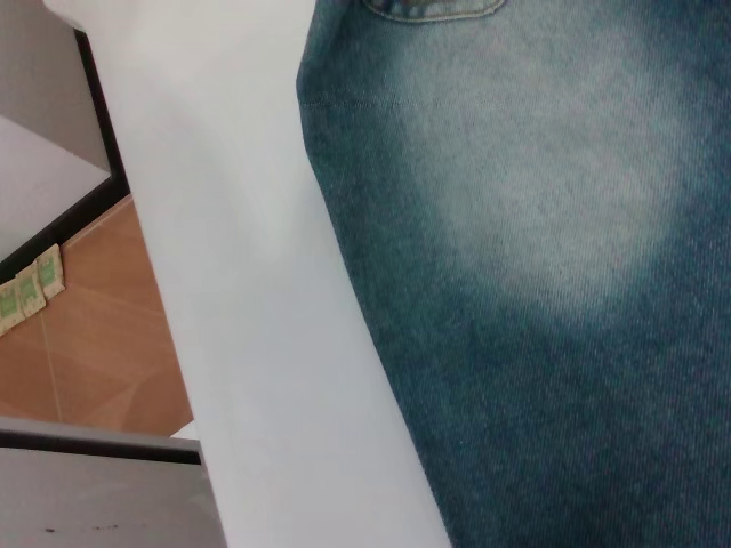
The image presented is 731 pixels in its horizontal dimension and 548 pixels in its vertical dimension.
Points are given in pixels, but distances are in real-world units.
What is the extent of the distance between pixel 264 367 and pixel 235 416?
0.072 feet

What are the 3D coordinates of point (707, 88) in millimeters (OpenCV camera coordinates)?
(108, -61, 226)

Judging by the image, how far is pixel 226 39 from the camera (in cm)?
33.3

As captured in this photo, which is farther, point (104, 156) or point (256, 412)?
point (104, 156)

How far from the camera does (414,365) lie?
243mm

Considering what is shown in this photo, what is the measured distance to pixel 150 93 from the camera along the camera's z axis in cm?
34.7

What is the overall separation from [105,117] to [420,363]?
4.765 ft

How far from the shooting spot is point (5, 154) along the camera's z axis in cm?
128.7

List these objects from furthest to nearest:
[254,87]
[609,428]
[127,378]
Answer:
[127,378] → [254,87] → [609,428]

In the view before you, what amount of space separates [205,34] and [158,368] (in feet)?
3.443

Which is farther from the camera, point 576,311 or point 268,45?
point 268,45

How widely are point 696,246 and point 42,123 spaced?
1343mm

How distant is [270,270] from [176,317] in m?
0.049

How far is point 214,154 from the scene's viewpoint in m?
0.316

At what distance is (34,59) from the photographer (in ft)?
4.615

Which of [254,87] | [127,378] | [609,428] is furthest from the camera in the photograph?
[127,378]

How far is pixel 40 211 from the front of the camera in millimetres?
1445

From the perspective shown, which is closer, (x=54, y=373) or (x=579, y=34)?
(x=579, y=34)

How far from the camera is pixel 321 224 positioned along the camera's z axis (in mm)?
278

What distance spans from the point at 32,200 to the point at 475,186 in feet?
4.500

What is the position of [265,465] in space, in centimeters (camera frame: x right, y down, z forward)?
(-4.0, 7.1, 25.9)

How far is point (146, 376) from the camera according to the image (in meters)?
1.304

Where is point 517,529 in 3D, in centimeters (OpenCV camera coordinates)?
(4.4, 7.8, 21.4)
